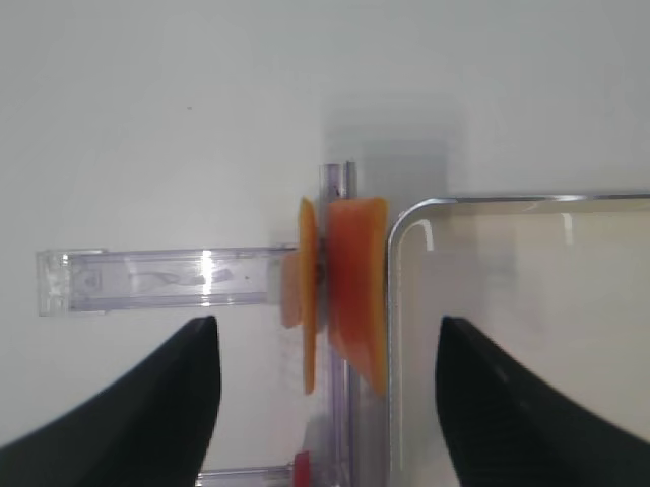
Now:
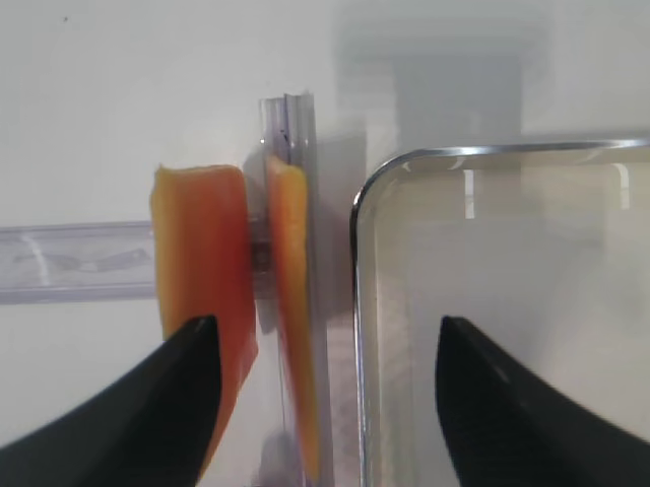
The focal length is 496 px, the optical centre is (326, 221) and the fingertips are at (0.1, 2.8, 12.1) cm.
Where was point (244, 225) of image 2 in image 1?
[314, 250]
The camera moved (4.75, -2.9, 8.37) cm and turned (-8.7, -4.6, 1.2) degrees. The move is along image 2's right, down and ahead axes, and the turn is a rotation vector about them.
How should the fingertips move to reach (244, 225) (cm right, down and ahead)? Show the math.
Match in image 1: (314, 250)
Lens distortion: small
Corrected for the turn = (314, 250) rotated by (8.7, 4.6, -1.2) degrees = (354, 174)
Parallax in x = 354 - 244 = 110 px
Pixels from centre = 354 - 326 = 28 px
Depth = (focal length * move right - pixels from centre * move ahead) / parallax = (496 * 4.75 - 28 * 8.37) / 110 = (2356 - 234.36) / 110 = 2121.64 / 110 = 19.3 cm
Right of the camera = (x - centre x) * depth / focal length = (244 - 326) * 19.3 / 496 = -3.2 cm
Down from the camera = (y - centre y) * depth / focal length = (225 - 221) * 19.3 / 496 = 0.2 cm
Offset = (right, down, depth) - fingertips = (-3.2, 0.2, 19.3) - (0.1, 2.8, 12.1) = (-3.3, -2.6, 7.2) cm
Between the fingers? no
